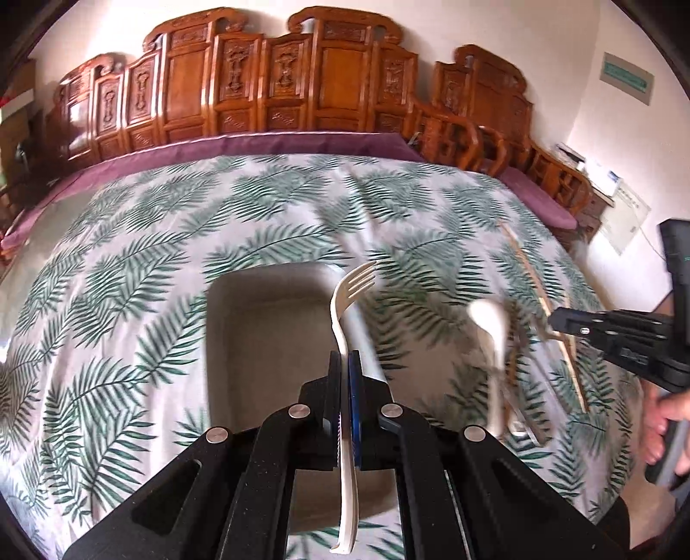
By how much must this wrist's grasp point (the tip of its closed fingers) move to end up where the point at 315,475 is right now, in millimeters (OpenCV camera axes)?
(-22, 104, 36)

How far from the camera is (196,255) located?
0.977ft

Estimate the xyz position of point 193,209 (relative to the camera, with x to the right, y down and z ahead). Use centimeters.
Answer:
(-24.3, -13.4, 36.1)

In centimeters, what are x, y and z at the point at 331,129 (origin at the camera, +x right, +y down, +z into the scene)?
(-5.9, -73.5, 102.3)

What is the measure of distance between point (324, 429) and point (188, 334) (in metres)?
0.216

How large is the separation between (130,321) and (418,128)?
1191 millimetres

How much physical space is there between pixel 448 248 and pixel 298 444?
364mm

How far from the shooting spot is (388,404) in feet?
0.272

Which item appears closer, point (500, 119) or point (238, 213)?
point (238, 213)

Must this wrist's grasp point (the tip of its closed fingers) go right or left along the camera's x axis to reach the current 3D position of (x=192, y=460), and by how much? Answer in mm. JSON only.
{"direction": "left", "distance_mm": 42}

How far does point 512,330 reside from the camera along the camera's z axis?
0.940ft

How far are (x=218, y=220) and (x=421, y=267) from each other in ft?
0.964

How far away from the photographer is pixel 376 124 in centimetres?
103.8

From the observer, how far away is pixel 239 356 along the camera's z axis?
0.222 metres

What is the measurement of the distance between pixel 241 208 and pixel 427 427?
39.3 centimetres

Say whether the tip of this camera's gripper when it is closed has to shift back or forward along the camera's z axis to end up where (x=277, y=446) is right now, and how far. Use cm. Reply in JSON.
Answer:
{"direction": "back", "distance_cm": 6.6}

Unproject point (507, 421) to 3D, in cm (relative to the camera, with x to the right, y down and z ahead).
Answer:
(16.4, 12.9, 20.7)

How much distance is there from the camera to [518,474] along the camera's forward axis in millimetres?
48

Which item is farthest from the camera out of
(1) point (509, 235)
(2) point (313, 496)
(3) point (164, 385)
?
(1) point (509, 235)

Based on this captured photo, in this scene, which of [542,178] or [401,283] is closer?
[401,283]

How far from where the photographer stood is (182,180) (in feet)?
1.383

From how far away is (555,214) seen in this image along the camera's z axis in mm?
837

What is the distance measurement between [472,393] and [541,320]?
0.613 feet

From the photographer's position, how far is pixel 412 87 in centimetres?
93.4

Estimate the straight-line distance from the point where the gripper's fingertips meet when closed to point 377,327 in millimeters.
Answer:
141

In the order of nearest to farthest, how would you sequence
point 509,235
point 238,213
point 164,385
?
point 164,385 → point 238,213 → point 509,235

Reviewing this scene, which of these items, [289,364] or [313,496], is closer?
[313,496]
